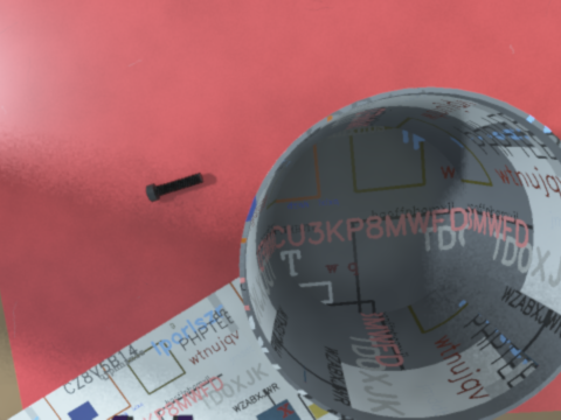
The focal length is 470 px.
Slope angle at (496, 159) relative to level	84°
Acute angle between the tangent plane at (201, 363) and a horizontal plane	0°
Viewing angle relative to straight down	9°
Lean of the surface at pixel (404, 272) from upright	90°
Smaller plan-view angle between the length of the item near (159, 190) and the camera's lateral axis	17°
